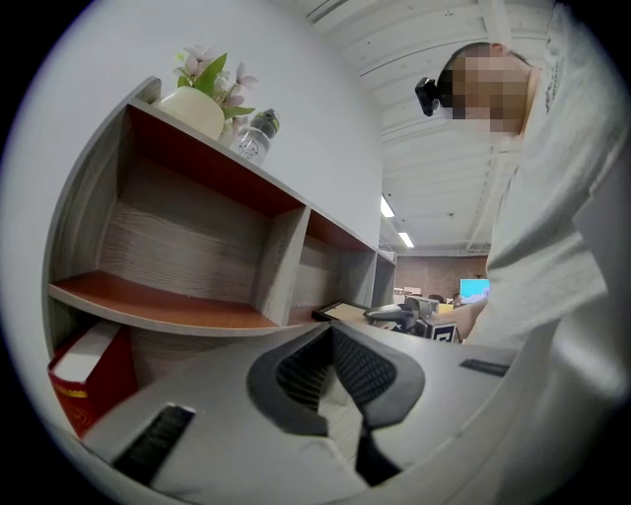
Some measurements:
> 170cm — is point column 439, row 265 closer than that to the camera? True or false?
false
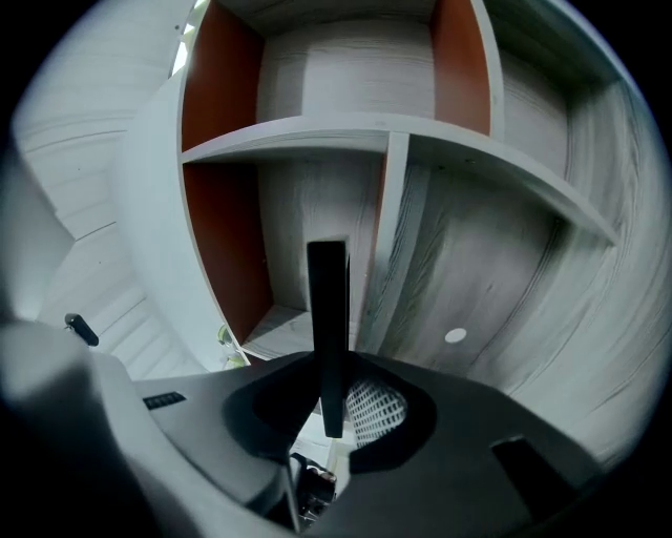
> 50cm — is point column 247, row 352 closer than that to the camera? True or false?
true
